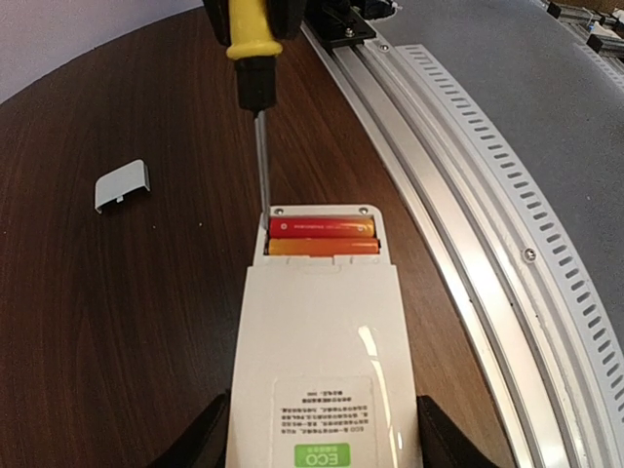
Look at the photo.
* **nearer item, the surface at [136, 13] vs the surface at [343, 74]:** The surface at [343, 74].
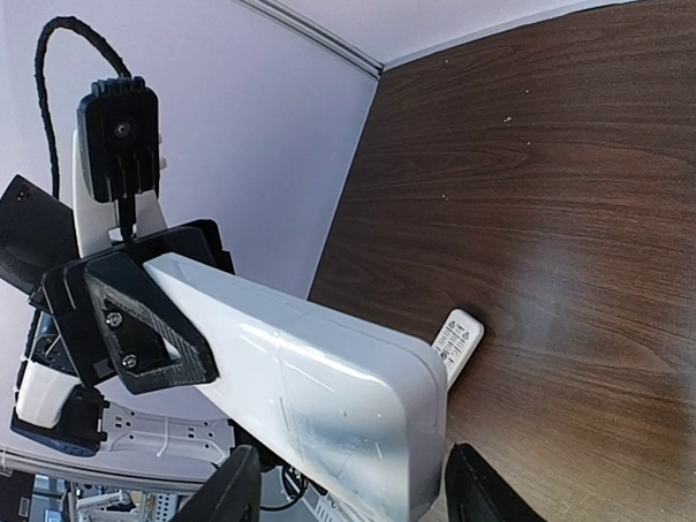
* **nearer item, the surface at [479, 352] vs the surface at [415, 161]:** The surface at [479, 352].
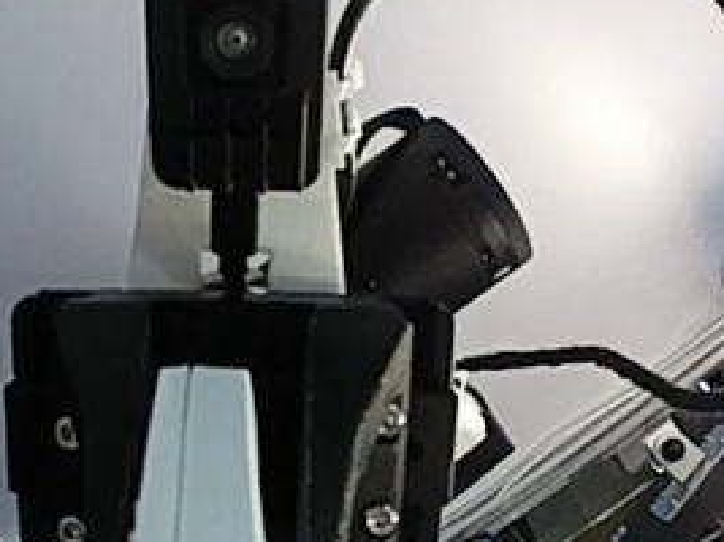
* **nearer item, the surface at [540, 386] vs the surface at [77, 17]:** The surface at [77, 17].
